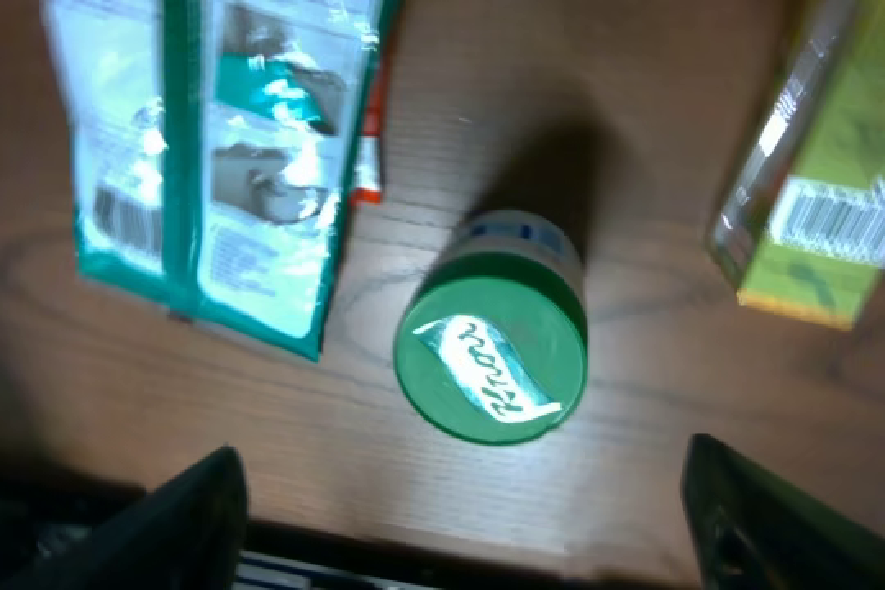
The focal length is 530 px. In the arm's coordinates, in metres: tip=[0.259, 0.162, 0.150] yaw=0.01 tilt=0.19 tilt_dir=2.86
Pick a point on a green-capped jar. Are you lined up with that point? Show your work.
Green-capped jar: at (489, 344)
Going straight down, the gripper lands at: (500, 319)
Gap right in the image ~ -0.003 m
Gap up in the image ~ -0.009 m
Image right, in the arm's axes = (cos(yaw), sin(yaw)) = (cos(0.01), sin(0.01)) = (1.000, 0.010)
Image up, in the arm's axes = (-sin(yaw), cos(yaw)) = (-0.010, 1.000)
Move = gap right * image right + gap up * image up = -0.003 * (1.000, 0.010) + (-0.009) * (-0.010, 1.000) = (-0.003, -0.009) m
Target = tip + move = (0.259, 0.162) + (-0.003, -0.009) = (0.256, 0.153) m
Distance to move = sqrt((-0.003)**2 + (-0.009)**2) = 0.009 m
Lined up (within 0.02 m)? 0.009 < 0.02, so yes
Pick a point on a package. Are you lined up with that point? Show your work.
Package: at (861, 130)
Going straight down, the gripper lands at: (500, 319)
Gap right in the image ~ 0.101 m
Gap up in the image ~ 0.056 m
Image right, in the arm's axes = (cos(yaw), sin(yaw)) = (cos(0.01), sin(0.01)) = (1.000, 0.010)
Image up, in the arm's axes = (-sin(yaw), cos(yaw)) = (-0.010, 1.000)
Move = gap right * image right + gap up * image up = 0.101 * (1.000, 0.010) + 0.056 * (-0.010, 1.000) = (0.100, 0.057) m
Target = tip + move = (0.259, 0.162) + (0.100, 0.057) = (0.359, 0.219) m
Distance to move = sqrt(0.100**2 + 0.057**2) = 0.115 m
Lined up (within 0.02 m)? 0.115 >= 0.02, so no
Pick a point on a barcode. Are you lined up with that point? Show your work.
Barcode: at (831, 222)
Going straight down, the gripper lands at: (500, 319)
Gap right in the image ~ 0.099 m
Gap up in the image ~ 0.028 m
Image right, in the arm's axes = (cos(yaw), sin(yaw)) = (cos(0.01), sin(0.01)) = (1.000, 0.010)
Image up, in the arm's axes = (-sin(yaw), cos(yaw)) = (-0.010, 1.000)
Move = gap right * image right + gap up * image up = 0.099 * (1.000, 0.010) + 0.028 * (-0.010, 1.000) = (0.099, 0.029) m
Target = tip + move = (0.259, 0.162) + (0.099, 0.029) = (0.358, 0.191) m
Distance to move = sqrt(0.099**2 + 0.029**2) = 0.103 m
Lined up (within 0.02 m)? 0.103 >= 0.02, so no
